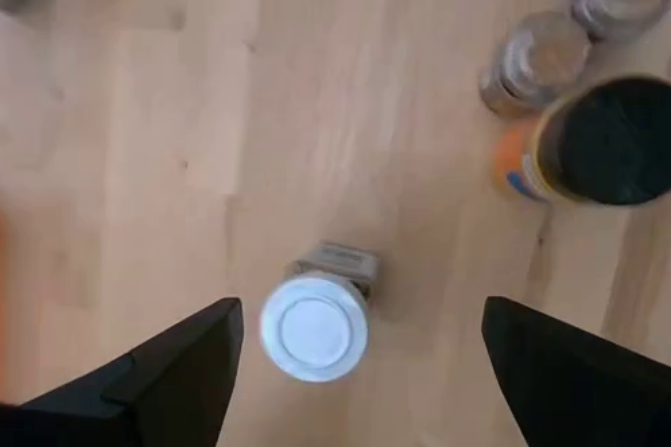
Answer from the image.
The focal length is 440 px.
- Calling sorted(objects, key=lambda o: o.y) on pixel coordinates with y pointing down, which is first, the white-topped jar seen at column 313, row 327 or the black-lidded orange jar seen at column 619, row 135?
- The black-lidded orange jar.
- After a vertical flip of this frame, where would the black-lidded orange jar seen at column 619, row 135 appear: left or right?
- Right.
- In a horizontally flipped copy of this photo, which side of the white-topped jar seen at column 313, row 327 would the black-lidded orange jar seen at column 619, row 135 be on: left or right?
- Left.
